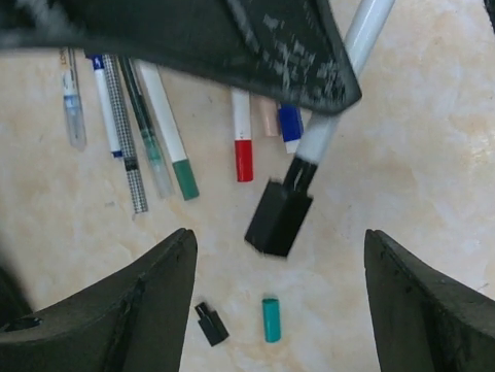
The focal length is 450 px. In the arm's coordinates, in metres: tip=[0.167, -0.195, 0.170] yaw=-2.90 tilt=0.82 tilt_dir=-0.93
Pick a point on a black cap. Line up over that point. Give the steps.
Black cap: pixel (282, 209)
Going straight down, the gripper lands at: (278, 244)
Offset right in the image: about 0.003 m
Offset up in the image: about 0.014 m
Image right, in the arm's axes = (cos(yaw), sin(yaw)) = (cos(-2.90), sin(-2.90)) = (-0.971, -0.239)
Image up, in the arm's axes = (-sin(yaw), cos(yaw)) = (0.239, -0.971)
Move = offset right * image right + offset up * image up = 0.003 * (-0.971, -0.239) + 0.014 * (0.239, -0.971) = (0.000, -0.014) m
Goal = tip + move = (0.167, -0.195) + (0.000, -0.014) = (0.167, -0.209) m
Length of the move = sqrt(0.000^2 + (-0.014)^2) = 0.014 m
Lined up already (within 0.02 m)? 0.014 < 0.02, so yes
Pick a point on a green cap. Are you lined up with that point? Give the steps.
Green cap: pixel (182, 168)
Going straight down, the gripper lands at: (278, 244)
Offset right in the image: about -0.141 m
Offset up in the image: about 0.009 m
Image right, in the arm's axes = (cos(yaw), sin(yaw)) = (cos(-2.90), sin(-2.90)) = (-0.971, -0.239)
Image up, in the arm's axes = (-sin(yaw), cos(yaw)) = (0.239, -0.971)
Move = offset right * image right + offset up * image up = -0.141 * (-0.971, -0.239) + 0.009 * (0.239, -0.971) = (0.139, 0.025) m
Goal = tip + move = (0.167, -0.195) + (0.139, 0.025) = (0.306, -0.170) m
Length of the move = sqrt(0.139^2 + 0.025^2) = 0.141 m
Lined up (within 0.02 m)? 0.141 >= 0.02, so no
